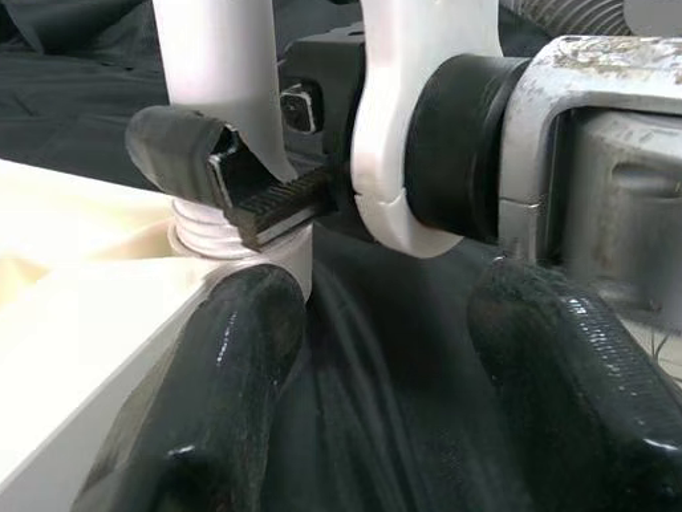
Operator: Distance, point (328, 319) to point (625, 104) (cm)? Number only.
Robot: 13.2
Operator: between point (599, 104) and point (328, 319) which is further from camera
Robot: point (328, 319)
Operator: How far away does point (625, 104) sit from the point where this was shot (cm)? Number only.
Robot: 8.7
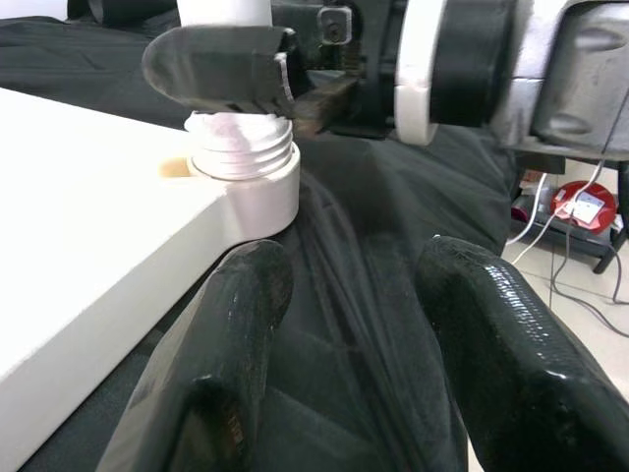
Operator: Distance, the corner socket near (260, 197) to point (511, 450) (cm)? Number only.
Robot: 12.9
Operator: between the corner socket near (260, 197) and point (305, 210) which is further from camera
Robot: point (305, 210)
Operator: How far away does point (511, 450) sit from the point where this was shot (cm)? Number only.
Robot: 6.1
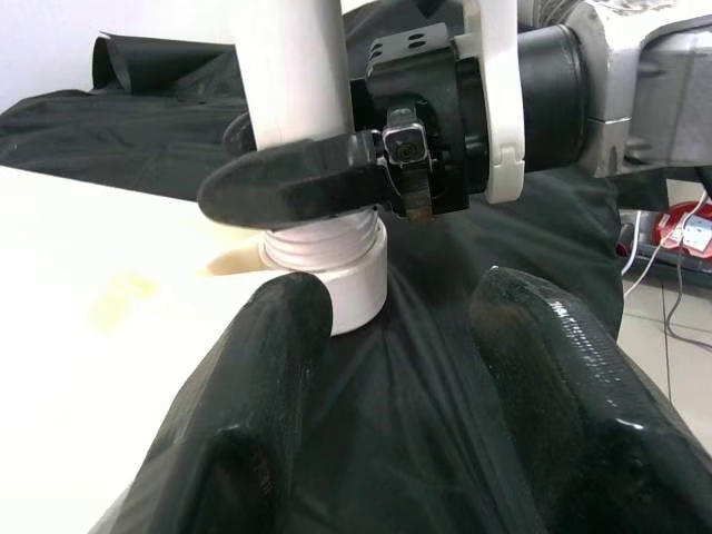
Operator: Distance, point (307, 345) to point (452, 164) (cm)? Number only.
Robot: 7.6
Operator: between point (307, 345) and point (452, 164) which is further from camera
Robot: point (452, 164)
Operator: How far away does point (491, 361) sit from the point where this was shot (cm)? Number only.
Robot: 9.2
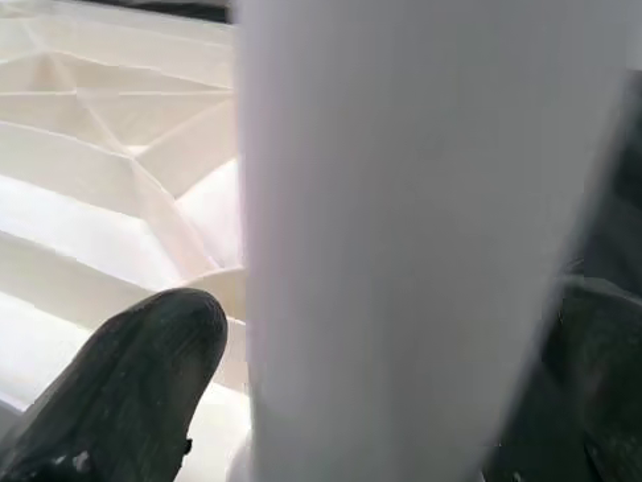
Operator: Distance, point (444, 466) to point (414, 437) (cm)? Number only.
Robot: 0.9
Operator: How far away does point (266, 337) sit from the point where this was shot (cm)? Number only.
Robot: 6.6
